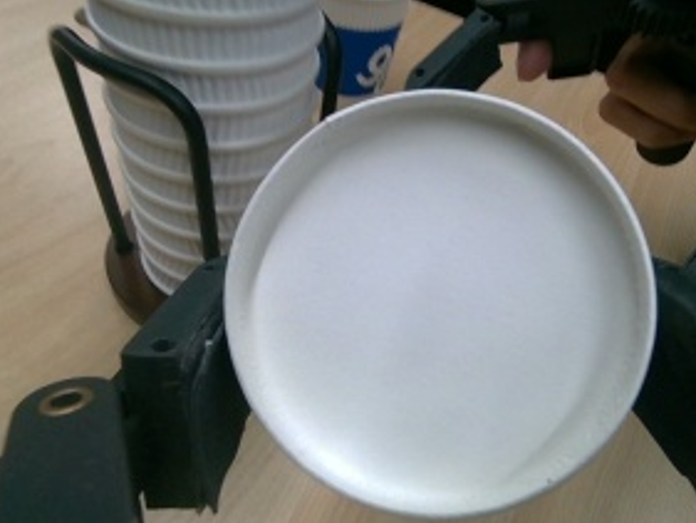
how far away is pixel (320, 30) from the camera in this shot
18.9 cm
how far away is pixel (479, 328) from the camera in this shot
7.3 cm
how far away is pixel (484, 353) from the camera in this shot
7.3 cm
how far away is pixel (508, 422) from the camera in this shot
7.1 cm
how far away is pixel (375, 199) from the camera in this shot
7.5 cm
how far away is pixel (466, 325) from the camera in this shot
7.3 cm
